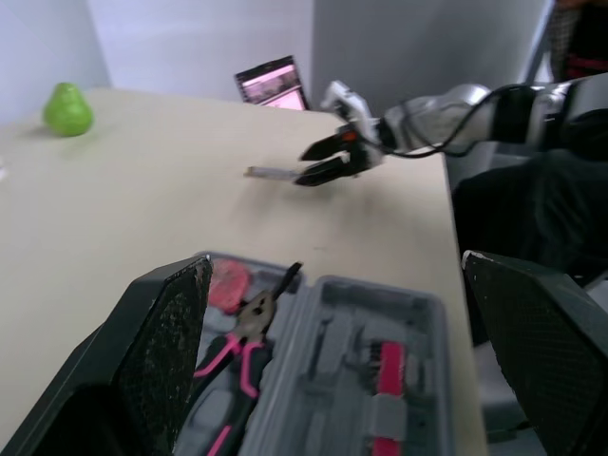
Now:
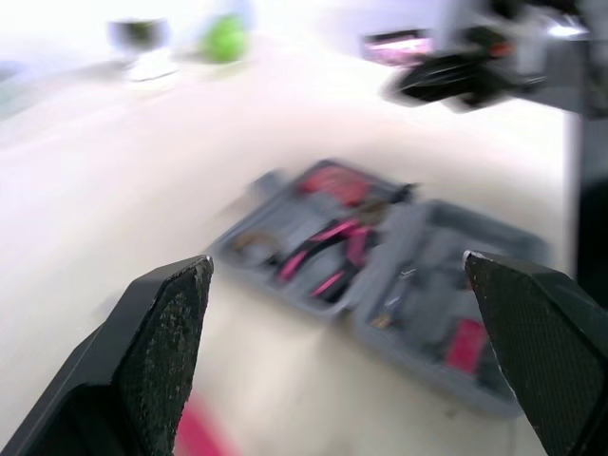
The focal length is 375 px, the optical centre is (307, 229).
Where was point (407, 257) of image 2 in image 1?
[306, 365]
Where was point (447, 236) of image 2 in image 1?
[345, 318]
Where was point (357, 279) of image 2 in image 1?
[253, 418]
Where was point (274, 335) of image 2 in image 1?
out of view
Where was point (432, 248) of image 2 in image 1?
[331, 341]
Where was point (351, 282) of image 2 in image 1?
[248, 426]
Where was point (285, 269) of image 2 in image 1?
hidden
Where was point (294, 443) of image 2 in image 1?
out of view
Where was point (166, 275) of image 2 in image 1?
on the gripper
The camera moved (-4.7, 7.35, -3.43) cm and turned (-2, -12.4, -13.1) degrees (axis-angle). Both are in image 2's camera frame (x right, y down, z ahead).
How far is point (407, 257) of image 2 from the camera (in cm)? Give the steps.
Match in image 1: (306, 365)
Lens distortion: small
Without the rotation = (306, 365) rotated by (2, 12.4, 13.1) degrees = (357, 358)
Shift in y = 358 - 257 = 101 px
Pixels from centre = 358 - 229 = 129 px
Depth = (focal length * move down - pixels from centre * move ahead) / shift = (375 * 7.35 - 129 * (-3.43)) / 101 = (2756.25 - (-442.47)) / 101 = 3198.72 / 101 = 31.7 cm
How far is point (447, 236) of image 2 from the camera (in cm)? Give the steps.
Match in image 1: (345, 318)
Lens distortion: small
Without the rotation = (345, 318) rotated by (2, 12.4, 13.1) degrees = (408, 324)
Shift in y = 324 - 236 = 88 px
Pixels from centre = 324 - 229 = 95 px
Depth = (focal length * move down - pixels from centre * move ahead) / shift = (375 * 7.35 - 95 * (-3.43)) / 88 = (2756.25 - (-325.85)) / 88 = 3082.1 / 88 = 35.0 cm
